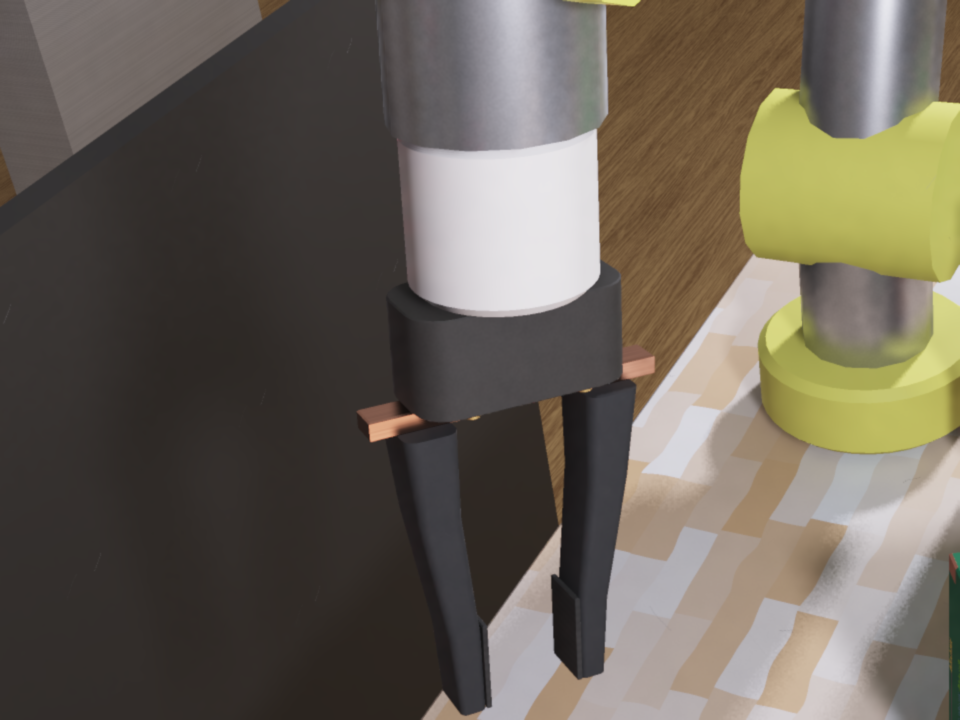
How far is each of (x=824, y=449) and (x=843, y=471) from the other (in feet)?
0.06

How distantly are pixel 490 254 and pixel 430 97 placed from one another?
0.04m

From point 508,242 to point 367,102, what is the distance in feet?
1.86

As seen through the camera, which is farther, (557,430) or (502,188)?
(557,430)

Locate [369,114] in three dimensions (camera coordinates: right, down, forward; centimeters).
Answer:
(-6.5, -14.4, 97.2)

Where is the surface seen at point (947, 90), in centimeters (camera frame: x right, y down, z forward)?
(85.4, -49.2, 302.9)

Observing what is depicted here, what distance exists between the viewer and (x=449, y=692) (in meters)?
0.49

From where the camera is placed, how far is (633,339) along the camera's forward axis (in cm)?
250.2

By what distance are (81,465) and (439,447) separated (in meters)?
0.40

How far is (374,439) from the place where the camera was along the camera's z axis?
44.7 cm

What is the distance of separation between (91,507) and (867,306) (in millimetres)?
381

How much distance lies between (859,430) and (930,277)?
78 mm

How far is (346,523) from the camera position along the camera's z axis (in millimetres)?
1017

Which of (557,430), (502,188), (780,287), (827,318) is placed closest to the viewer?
(502,188)

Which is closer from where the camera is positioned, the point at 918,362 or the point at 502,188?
the point at 502,188

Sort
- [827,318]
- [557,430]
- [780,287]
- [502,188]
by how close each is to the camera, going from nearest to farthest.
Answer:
[502,188], [827,318], [780,287], [557,430]

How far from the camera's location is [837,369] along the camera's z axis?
2.414 feet

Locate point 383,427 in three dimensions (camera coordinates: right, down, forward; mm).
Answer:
(-26, 18, 447)

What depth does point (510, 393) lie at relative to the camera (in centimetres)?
44.6

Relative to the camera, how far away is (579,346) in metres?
0.45

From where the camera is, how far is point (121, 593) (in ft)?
2.75

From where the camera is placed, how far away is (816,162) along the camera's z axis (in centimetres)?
68.6

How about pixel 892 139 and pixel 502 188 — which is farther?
pixel 892 139
